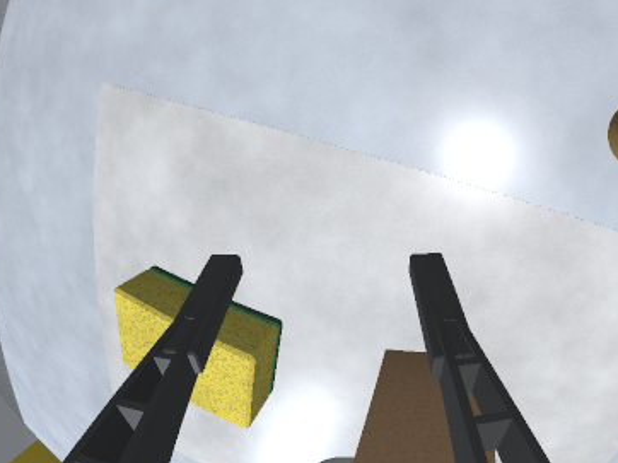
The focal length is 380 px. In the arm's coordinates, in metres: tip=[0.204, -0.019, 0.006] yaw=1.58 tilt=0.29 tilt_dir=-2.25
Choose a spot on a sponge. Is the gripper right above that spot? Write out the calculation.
Sponge: pixel (233, 354)
Spot straight below the gripper: (364, 211)
Error right in the image ≈ -0.056 m
Error up in the image ≈ -0.063 m
Image right, in the arm's axes = (cos(yaw), sin(yaw)) = (cos(1.58), sin(1.58)) = (-0.009, 1.000)
Image up, in the arm's axes = (-sin(yaw), cos(yaw)) = (-1.000, -0.009)
Move = error right * image right + error up * image up = -0.056 * (-0.009, 1.000) + (-0.063) * (-1.000, -0.009) = (0.064, -0.055) m
Target = tip + move = (0.204, -0.019) + (0.064, -0.055) = (0.268, -0.074) m
Length of the move = sqrt(0.064^2 + (-0.055)^2) = 0.084 m
Lined up (within 0.02 m)? 0.084 >= 0.02, so no
